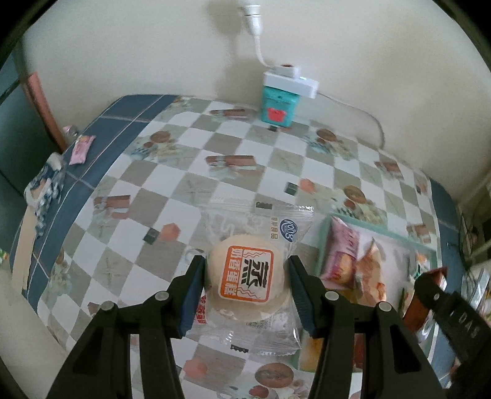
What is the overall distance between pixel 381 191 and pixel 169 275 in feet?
1.439

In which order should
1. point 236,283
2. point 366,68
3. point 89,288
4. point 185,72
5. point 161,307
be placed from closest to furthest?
1. point 161,307
2. point 236,283
3. point 89,288
4. point 366,68
5. point 185,72

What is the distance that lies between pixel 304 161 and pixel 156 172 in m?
0.290

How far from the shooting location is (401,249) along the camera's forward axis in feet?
0.878

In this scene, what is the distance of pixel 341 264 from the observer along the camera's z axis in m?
0.214

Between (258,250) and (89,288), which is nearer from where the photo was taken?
(258,250)

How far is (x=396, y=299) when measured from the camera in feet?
0.709

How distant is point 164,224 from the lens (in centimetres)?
27.7

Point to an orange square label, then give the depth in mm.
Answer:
[246, 273], 91 mm

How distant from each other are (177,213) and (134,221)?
0.253 ft

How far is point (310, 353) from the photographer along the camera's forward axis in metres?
0.164

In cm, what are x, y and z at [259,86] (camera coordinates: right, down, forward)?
(3.6, -28.8, 42.1)

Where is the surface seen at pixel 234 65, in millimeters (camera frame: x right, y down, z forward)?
(-26, -338, 391)

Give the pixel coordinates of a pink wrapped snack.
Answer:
(81,148)

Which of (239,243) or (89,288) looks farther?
(89,288)

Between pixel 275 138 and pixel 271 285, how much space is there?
1.189 feet

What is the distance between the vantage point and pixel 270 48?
330 millimetres

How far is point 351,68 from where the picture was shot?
29.7 cm

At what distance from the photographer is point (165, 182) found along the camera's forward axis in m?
0.321
